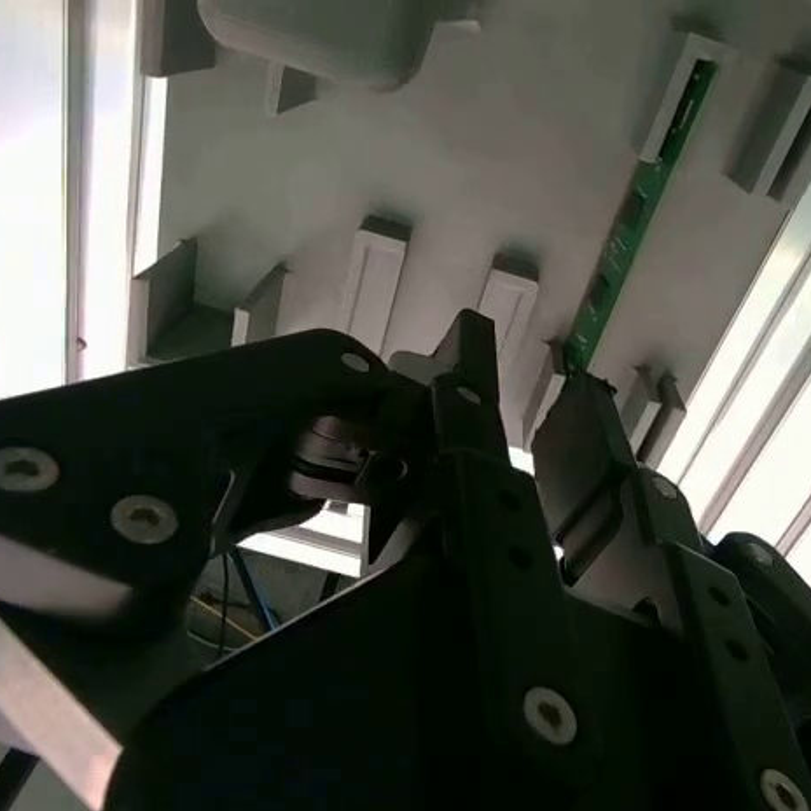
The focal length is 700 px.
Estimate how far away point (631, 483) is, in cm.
12.1
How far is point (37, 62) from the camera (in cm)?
22.5
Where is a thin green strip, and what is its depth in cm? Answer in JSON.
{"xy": [649, 179], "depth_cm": 21.5}
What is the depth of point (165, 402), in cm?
8.6
